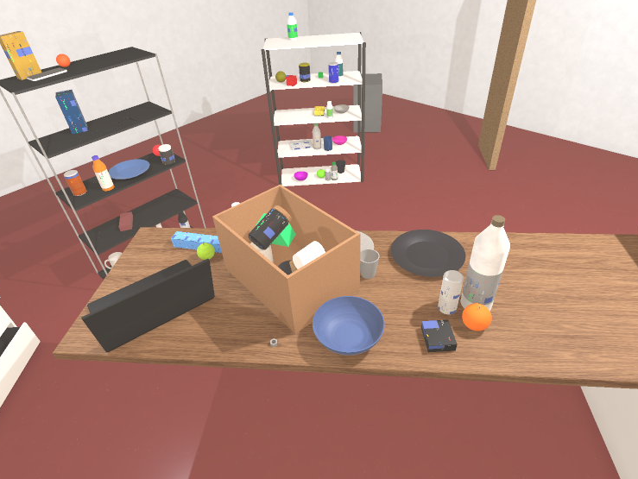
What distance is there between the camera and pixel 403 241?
57.52 inches

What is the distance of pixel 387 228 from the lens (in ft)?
9.13

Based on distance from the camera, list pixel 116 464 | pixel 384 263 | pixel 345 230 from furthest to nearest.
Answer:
pixel 116 464 > pixel 384 263 > pixel 345 230

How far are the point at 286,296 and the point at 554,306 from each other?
781mm

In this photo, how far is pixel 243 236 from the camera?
138.9 cm

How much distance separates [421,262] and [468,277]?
0.23 m

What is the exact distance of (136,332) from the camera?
1184 mm

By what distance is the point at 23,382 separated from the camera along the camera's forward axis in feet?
6.55

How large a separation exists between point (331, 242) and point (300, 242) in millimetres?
200

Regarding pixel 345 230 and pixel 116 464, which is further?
pixel 116 464

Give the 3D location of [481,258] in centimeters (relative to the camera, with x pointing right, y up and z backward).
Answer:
(42.4, -5.0, -108.6)

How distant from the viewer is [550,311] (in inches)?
47.08

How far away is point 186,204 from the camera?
8.475 ft

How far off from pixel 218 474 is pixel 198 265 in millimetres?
983

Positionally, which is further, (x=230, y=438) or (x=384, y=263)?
(x=230, y=438)

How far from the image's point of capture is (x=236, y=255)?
4.146 feet

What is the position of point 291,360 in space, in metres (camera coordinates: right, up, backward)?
(-0.074, -0.325, -1.116)

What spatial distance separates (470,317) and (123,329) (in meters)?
0.94

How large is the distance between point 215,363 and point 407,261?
68.3cm

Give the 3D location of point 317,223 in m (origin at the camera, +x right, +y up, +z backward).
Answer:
(-0.005, 0.051, -1.312)

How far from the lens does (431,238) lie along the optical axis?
4.819 ft

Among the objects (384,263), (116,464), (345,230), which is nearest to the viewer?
(345,230)
